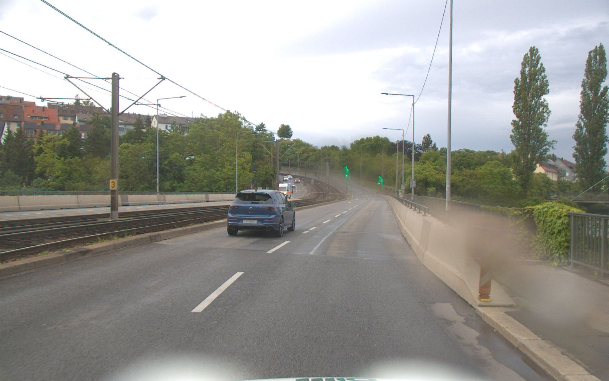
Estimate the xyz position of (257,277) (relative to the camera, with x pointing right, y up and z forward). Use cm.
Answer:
(-88, -147, 870)

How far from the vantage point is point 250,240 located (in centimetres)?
1472

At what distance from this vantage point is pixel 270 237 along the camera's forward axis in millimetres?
15895

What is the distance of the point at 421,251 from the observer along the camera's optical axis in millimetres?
12349

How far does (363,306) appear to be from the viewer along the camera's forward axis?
6762 millimetres

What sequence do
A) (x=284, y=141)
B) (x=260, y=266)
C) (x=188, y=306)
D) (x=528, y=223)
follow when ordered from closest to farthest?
1. (x=188, y=306)
2. (x=260, y=266)
3. (x=528, y=223)
4. (x=284, y=141)

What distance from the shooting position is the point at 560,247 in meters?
10.3

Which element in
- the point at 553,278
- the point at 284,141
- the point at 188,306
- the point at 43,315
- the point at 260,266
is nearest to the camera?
the point at 43,315

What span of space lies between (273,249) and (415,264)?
12.1 feet

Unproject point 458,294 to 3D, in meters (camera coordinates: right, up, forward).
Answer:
(2.25, -1.54, 7.71)

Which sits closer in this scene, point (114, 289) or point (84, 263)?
point (114, 289)

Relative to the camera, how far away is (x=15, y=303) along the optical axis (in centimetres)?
636

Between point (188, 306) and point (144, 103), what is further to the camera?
point (144, 103)

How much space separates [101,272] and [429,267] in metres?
6.23

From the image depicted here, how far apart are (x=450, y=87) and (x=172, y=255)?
15.8 m

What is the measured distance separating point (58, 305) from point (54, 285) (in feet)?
4.31

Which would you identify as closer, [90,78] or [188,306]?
[188,306]

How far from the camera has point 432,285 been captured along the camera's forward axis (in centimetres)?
843

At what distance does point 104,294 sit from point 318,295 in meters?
2.99

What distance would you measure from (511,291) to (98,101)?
61.1 feet

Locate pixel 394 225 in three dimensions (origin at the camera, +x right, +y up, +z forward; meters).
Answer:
(3.68, -1.56, 22.15)

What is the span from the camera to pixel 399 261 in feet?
37.7

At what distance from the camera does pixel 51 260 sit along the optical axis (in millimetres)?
9132
